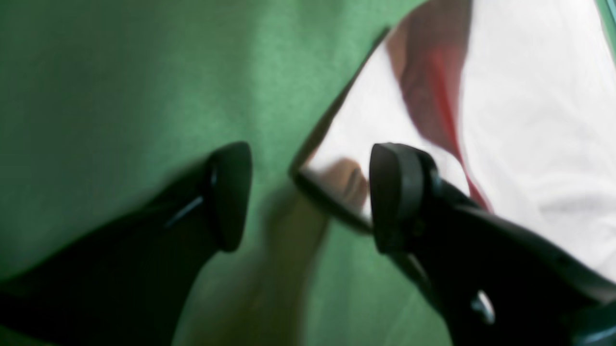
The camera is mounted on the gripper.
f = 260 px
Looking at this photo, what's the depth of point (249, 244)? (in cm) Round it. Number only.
11

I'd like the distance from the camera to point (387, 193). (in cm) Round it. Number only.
9

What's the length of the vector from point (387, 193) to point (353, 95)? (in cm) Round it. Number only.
7

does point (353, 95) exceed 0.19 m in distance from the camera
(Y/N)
N

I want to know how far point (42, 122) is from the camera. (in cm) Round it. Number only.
8

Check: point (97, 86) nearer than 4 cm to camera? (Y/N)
N

